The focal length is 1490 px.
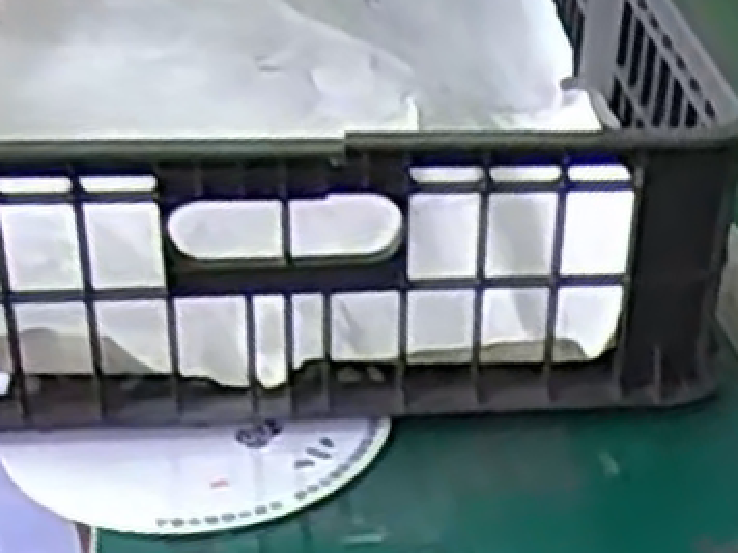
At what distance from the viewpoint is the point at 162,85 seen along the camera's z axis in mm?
975

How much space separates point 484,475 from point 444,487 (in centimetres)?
1.9

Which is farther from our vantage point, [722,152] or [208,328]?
[208,328]

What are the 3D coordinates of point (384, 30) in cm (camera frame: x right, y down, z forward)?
(1.1, -17.3, 105.5)

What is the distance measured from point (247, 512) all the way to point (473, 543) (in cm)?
9.1

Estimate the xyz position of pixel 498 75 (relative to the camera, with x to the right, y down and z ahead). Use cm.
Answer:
(9.1, -14.1, 104.3)

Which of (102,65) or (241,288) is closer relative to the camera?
(241,288)

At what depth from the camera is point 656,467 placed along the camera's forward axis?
2.072 ft

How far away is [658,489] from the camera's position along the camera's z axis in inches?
24.39

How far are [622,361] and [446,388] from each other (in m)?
0.083

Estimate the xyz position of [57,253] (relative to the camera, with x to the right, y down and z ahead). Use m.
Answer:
(-0.154, -0.011, 0.757)

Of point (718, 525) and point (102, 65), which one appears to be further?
point (102, 65)

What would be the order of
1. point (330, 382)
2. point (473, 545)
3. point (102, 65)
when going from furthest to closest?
point (102, 65), point (330, 382), point (473, 545)

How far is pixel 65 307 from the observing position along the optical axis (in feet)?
2.046

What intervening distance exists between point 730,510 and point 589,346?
0.100 metres

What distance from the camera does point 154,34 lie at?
3.316 ft

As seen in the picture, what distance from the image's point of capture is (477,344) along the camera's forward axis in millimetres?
657

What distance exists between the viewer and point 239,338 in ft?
2.195

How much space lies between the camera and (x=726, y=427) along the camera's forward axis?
2.155ft

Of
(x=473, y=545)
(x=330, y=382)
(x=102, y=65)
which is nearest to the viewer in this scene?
(x=473, y=545)

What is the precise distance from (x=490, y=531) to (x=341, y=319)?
0.141m

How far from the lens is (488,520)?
23.66 inches

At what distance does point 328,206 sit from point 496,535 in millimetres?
149
